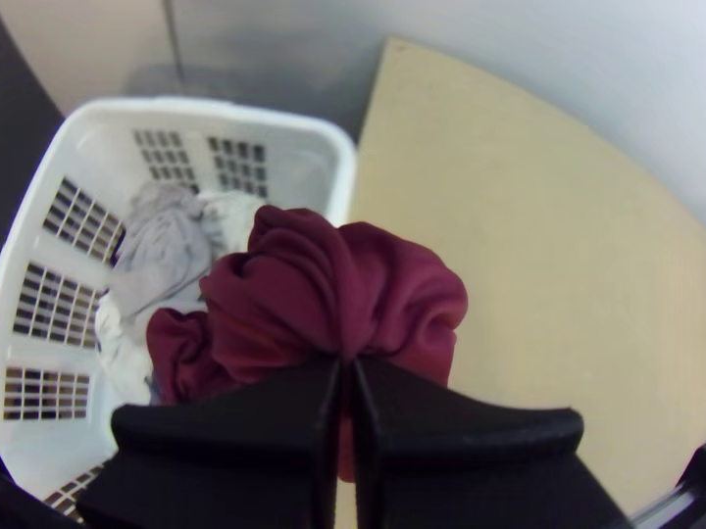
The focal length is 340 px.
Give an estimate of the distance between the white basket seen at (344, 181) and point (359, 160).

0.045 meters

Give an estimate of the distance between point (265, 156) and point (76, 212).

0.298 meters

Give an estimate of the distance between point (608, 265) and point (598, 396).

0.186 meters

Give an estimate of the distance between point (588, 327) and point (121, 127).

0.672 meters

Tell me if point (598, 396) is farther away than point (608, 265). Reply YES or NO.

NO

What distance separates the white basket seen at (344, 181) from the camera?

0.331 meters

